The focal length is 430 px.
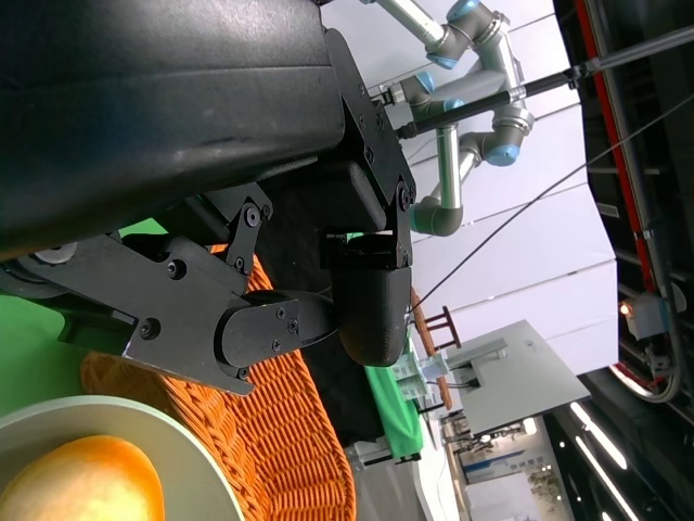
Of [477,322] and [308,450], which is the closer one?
[308,450]

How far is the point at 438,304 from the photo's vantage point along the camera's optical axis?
85.11 inches

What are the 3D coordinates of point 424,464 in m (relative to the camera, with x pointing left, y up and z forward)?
(-0.185, -0.531, 1.110)

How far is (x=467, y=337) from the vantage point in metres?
2.20

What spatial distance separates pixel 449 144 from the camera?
1.45 meters

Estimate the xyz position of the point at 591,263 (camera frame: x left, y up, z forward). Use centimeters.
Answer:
(-114.7, -0.7, 203.7)

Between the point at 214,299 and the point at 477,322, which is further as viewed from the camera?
the point at 477,322

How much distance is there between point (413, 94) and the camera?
1425 mm

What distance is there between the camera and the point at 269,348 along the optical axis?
0.408 ft

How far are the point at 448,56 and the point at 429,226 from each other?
63.0 cm

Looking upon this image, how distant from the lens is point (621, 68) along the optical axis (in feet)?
11.87

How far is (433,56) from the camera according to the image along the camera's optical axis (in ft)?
5.16

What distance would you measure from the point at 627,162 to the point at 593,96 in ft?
3.12

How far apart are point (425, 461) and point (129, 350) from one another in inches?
46.64

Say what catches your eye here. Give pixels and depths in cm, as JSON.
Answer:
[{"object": "basket", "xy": [292, 433], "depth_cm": 43.7}]

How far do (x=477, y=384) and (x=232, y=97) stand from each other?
1.52 meters

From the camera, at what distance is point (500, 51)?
156.6cm

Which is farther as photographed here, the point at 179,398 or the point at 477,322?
the point at 477,322
